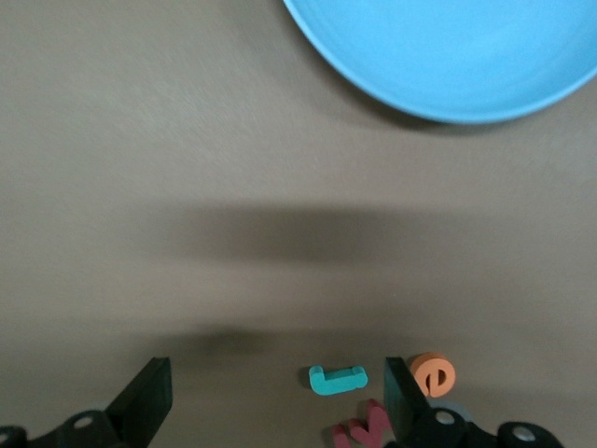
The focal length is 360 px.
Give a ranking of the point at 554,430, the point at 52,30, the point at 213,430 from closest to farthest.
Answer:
the point at 52,30 → the point at 213,430 → the point at 554,430

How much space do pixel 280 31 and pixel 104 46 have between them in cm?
8.6

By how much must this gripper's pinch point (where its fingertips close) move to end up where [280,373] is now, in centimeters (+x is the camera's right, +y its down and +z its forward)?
(-0.2, 2.2, 4.4)

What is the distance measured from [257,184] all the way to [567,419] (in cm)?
24.7

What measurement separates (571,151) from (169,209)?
225 mm

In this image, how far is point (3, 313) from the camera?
0.19 m

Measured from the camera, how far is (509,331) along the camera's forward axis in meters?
0.22

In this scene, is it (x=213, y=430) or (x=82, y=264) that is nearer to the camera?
(x=82, y=264)

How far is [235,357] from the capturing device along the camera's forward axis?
0.20 meters

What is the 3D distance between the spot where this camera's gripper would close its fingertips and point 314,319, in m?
0.05

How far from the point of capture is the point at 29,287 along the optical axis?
0.19 metres

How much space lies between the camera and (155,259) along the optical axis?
7.53 inches

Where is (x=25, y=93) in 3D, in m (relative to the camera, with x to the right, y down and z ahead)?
(-0.133, -0.065, 0.173)

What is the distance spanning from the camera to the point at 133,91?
17.7 centimetres

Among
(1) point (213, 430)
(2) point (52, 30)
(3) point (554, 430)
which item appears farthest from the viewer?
(3) point (554, 430)

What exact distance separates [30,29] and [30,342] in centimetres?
15.7

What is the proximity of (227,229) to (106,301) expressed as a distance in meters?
0.08

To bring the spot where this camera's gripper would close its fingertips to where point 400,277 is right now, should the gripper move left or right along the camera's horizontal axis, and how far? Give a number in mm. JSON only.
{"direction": "right", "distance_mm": 67}

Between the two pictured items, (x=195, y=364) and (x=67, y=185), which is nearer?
(x=67, y=185)

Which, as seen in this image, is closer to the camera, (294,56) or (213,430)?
(294,56)

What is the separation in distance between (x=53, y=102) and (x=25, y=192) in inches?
1.87

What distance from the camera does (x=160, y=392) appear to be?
0.14m

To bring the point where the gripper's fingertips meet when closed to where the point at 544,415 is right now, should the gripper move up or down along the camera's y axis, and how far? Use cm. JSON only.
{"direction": "down", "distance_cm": 5.8}

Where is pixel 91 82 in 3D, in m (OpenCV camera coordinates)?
(-0.102, -0.071, 0.175)

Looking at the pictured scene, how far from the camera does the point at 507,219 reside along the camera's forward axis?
0.678ft

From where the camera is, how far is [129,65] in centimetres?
17.5

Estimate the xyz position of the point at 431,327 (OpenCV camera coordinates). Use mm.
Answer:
(77, 58, 213)
